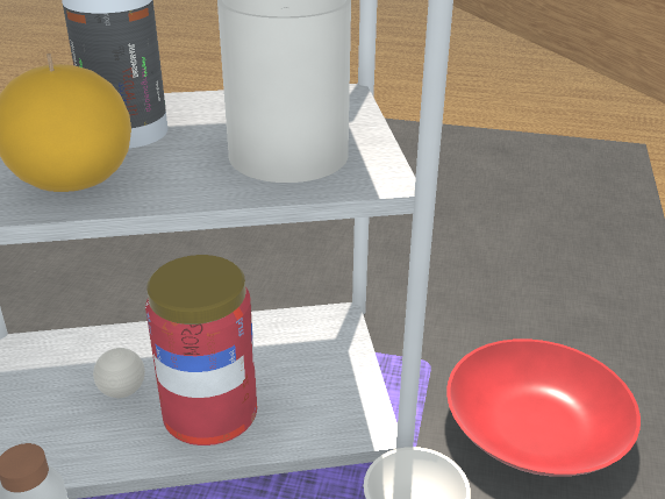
<question>How far is the bowl located at (543, 407) from the bottle located at (31, 492)? A rough figure will do. Spell it out.</question>
<answer>Four hundred twenty millimetres</answer>
<question>distance pixel (150, 122) and the jar located at (202, 348)
A rough figure will do. Spell it out.</question>
<answer>One hundred sixty-seven millimetres</answer>
<question>From where this photo was taken, how far away is the bottle located at (31, 492)? A rough figure will do. Spell it out.</question>
<answer>Five hundred twelve millimetres</answer>
<question>For this photo, is the bowl located at (543, 407) or the jar located at (202, 348) closer to the camera?</question>
<answer>The jar</answer>
<question>What is the depth value of pixel (338, 386)? A rough figure will do. Spell it out.</question>
<answer>Six hundred ninety-eight millimetres</answer>
<question>How far away does pixel (199, 112) sit from the point where this was shot? A rough figure will do. Spell it out.</question>
<answer>Six hundred twenty millimetres</answer>
<question>Would pixel (150, 122) be farther from the viewpoint than pixel (603, 429)? (yes/no)</question>
<answer>No</answer>
